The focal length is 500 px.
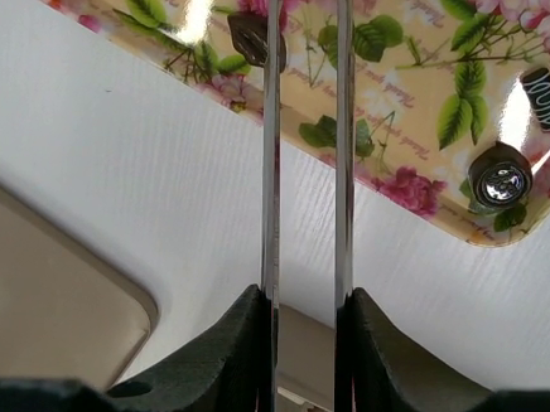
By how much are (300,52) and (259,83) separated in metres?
0.025

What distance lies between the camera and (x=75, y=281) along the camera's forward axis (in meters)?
0.315

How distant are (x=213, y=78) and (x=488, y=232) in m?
0.149

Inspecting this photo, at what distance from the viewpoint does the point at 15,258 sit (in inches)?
12.54

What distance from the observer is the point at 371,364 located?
0.287 ft

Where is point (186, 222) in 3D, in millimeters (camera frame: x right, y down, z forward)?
(-49, 9, 281)

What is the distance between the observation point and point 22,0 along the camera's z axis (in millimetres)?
254

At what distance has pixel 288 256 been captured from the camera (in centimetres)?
27.4

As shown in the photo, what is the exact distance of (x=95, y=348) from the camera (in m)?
0.334

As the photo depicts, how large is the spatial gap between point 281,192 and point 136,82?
0.091 m

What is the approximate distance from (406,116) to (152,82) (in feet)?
0.414

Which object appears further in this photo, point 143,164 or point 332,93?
point 143,164

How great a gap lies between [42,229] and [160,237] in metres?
0.072

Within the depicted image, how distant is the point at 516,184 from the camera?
21.4cm

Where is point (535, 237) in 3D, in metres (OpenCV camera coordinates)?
(0.130, 0.016, 0.236)

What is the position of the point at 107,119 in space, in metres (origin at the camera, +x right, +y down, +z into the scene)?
(-0.087, -0.045, 0.268)

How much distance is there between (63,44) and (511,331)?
278 millimetres

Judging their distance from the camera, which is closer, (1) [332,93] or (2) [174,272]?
(1) [332,93]

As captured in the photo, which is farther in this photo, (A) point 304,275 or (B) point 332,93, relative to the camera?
(A) point 304,275

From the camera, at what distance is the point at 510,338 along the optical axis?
0.260m

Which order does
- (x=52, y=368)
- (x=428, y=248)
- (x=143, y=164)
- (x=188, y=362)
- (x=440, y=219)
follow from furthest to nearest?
(x=52, y=368), (x=143, y=164), (x=428, y=248), (x=440, y=219), (x=188, y=362)

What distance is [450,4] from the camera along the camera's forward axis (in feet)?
0.674

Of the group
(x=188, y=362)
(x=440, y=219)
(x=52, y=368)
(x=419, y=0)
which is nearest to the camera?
(x=188, y=362)
